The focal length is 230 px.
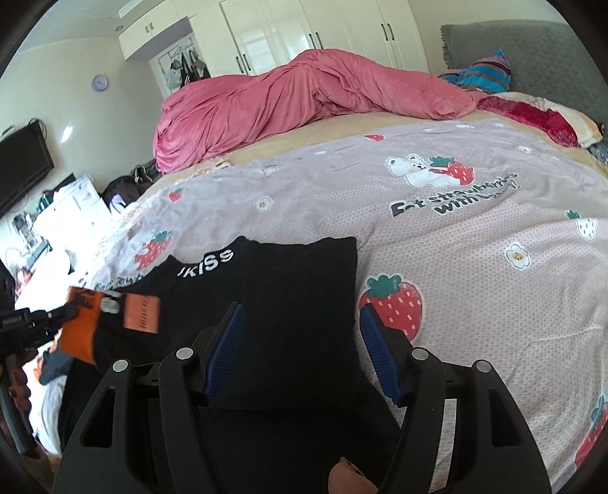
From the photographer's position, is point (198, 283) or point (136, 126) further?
point (136, 126)

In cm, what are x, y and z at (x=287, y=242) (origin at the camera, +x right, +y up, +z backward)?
(-1.9, 0.9, -29.7)

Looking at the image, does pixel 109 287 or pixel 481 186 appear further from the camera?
pixel 109 287

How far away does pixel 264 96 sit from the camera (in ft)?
2.922

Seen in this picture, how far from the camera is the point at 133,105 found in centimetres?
183.4

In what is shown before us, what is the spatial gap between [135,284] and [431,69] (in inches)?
121.22

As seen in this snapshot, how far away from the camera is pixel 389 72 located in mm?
778

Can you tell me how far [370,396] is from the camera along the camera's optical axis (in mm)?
123

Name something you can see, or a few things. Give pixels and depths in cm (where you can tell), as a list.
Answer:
- cupboards (312, 30)
- orange cloth (79, 338)
- pink quilt (265, 102): 90.2 cm
- orange label (141, 314)
- black garment (288, 304): 20.5 cm

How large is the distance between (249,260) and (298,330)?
0.417 feet

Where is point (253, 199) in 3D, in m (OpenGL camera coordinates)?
(-0.090, 0.092, -0.420)

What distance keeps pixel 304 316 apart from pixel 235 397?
0.089 meters

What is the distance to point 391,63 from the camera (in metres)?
1.804

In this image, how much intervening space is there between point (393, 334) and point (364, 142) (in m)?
0.521

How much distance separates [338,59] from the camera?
0.875 metres

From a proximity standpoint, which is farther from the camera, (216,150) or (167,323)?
(216,150)

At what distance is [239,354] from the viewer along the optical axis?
178 mm

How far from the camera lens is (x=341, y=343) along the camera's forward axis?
0.160 m
